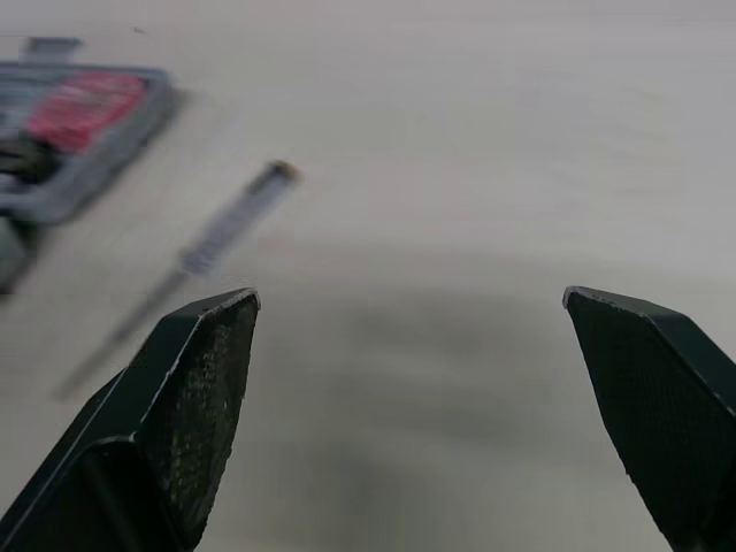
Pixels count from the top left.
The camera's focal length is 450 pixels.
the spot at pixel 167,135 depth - 25 cm
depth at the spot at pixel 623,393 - 8 cm
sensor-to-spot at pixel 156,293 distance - 19 cm
